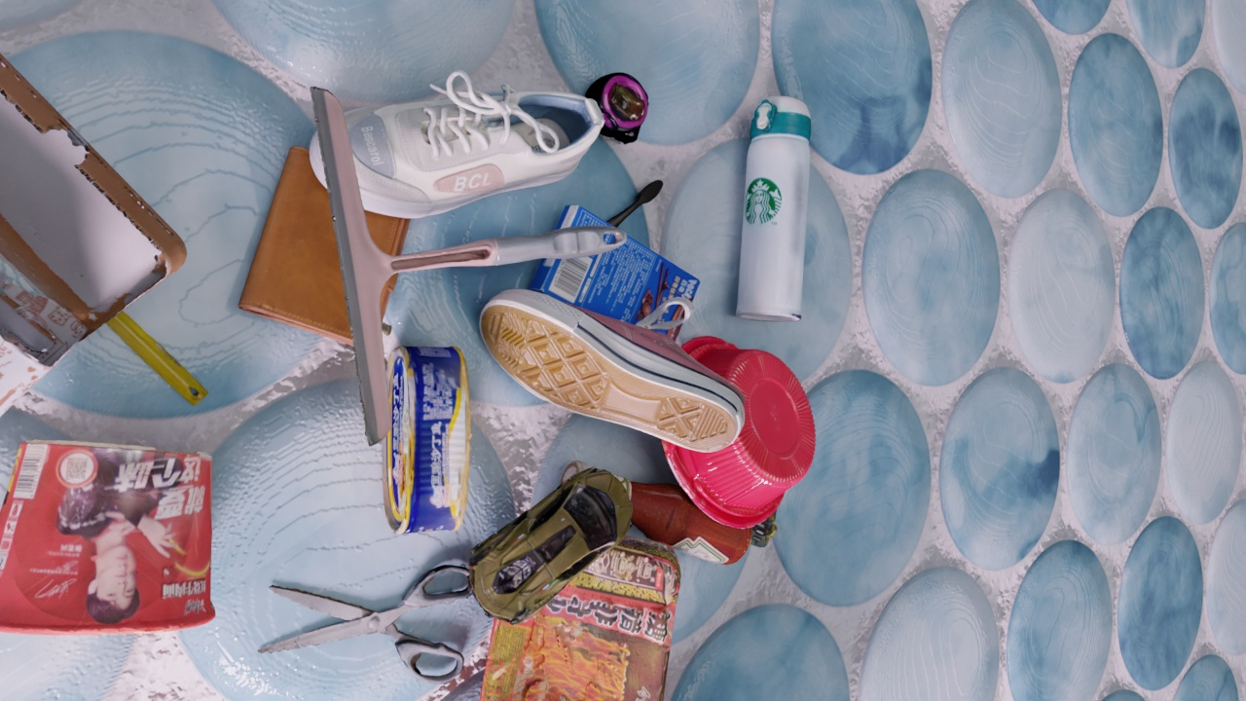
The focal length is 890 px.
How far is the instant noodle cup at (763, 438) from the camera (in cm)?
86.2
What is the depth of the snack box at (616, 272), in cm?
82.3
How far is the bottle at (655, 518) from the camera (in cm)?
84.0
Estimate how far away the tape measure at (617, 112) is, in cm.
82.2
